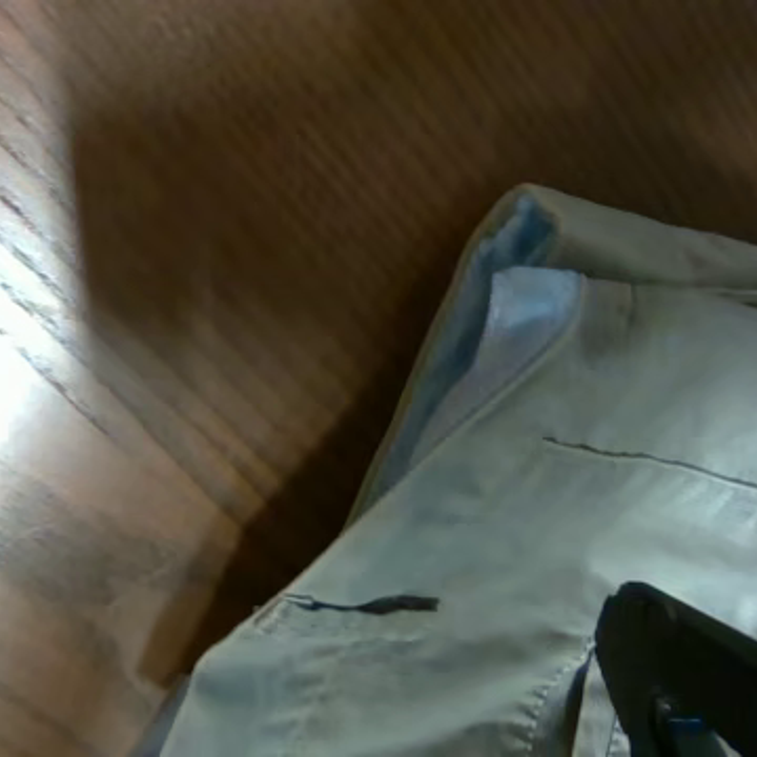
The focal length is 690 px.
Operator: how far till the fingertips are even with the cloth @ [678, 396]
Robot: 9 cm
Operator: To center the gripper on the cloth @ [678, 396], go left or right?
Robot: right
